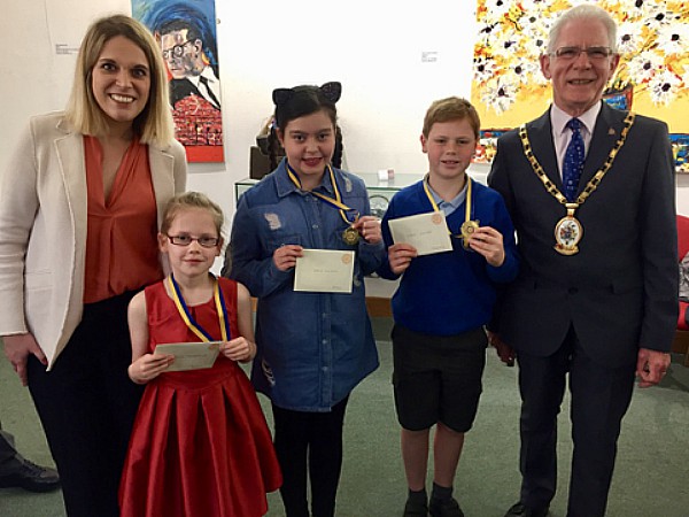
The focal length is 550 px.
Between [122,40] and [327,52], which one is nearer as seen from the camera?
[122,40]

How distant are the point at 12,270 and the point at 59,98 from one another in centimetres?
343

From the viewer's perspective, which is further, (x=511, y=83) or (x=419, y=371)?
(x=511, y=83)

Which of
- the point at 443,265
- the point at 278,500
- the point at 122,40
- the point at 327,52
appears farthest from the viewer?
the point at 327,52

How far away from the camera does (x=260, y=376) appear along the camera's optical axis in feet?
6.26

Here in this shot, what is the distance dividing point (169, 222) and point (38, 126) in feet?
1.47

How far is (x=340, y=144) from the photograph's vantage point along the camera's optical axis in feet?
12.8

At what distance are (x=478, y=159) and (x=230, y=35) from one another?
2141mm

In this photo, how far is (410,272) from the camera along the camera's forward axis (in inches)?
77.0

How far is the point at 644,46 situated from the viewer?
3656 millimetres

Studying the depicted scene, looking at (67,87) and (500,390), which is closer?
(500,390)

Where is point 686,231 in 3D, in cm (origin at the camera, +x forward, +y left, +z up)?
(358, -223, 18)

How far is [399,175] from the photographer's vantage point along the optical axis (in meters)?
4.26

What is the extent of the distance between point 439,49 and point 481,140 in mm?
732

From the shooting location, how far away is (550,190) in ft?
5.84

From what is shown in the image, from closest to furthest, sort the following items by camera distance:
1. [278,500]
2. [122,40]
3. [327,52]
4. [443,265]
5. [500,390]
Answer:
[122,40] → [443,265] → [278,500] → [500,390] → [327,52]

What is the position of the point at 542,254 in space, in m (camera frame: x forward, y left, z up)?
(1.83, -0.66, 0.01)

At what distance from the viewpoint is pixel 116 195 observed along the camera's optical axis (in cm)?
167

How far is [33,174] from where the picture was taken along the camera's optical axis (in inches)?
62.4

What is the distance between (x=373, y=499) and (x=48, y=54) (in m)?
4.12

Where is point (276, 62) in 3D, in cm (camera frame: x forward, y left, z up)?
(426, 53, 152)

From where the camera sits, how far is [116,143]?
1.72 m

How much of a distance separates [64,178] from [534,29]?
3.35 meters
